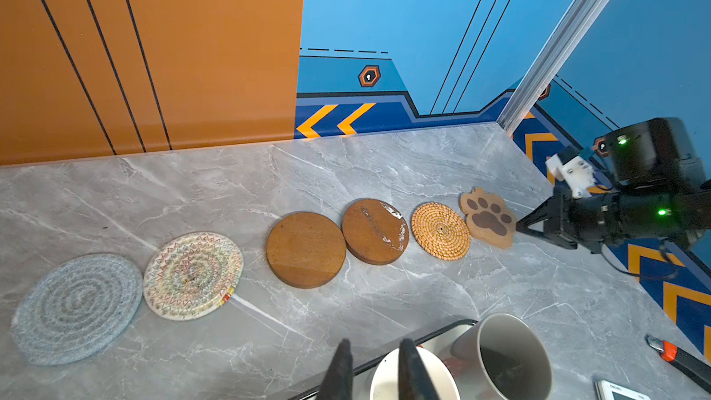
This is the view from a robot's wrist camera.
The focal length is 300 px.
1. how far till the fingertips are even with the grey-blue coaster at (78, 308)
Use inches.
6.7
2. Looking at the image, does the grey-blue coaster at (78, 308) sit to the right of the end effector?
no
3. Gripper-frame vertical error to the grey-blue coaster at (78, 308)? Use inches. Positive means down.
6.3
